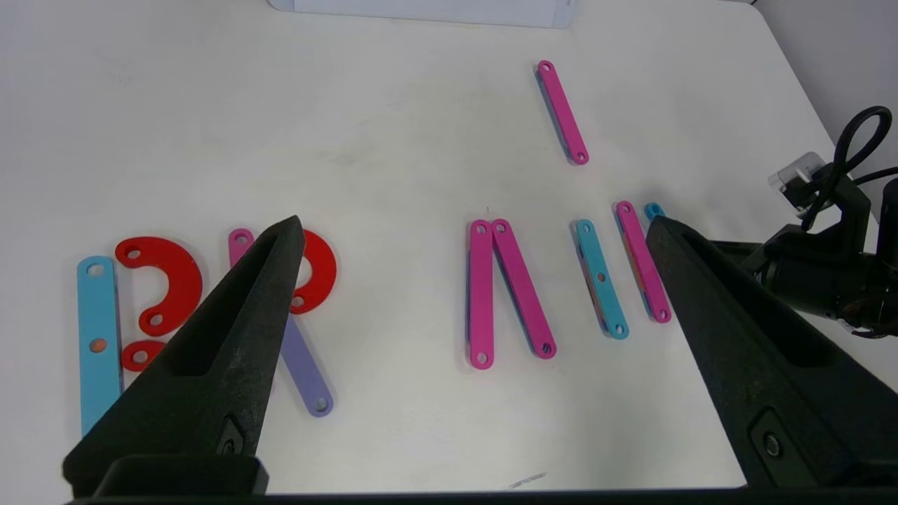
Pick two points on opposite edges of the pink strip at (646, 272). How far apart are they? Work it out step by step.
Real span ~ 12.9 cm
Edge pixels: (622, 201), (663, 323)
Span in the image = sqrt((663 - 622)**2 + (323 - 201)**2) = 129 px
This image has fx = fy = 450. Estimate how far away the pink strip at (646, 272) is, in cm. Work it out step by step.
Distance from the camera = focal length * real span / span in the image = 450 * 12.9 / 129 = 45.0 cm
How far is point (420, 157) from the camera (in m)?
0.421
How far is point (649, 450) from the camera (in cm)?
39.1
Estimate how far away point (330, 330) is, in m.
0.341
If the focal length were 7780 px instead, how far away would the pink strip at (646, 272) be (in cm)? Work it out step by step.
Distance from the camera = focal length * real span / span in the image = 7780 * 12.9 / 129 = 778.0 cm
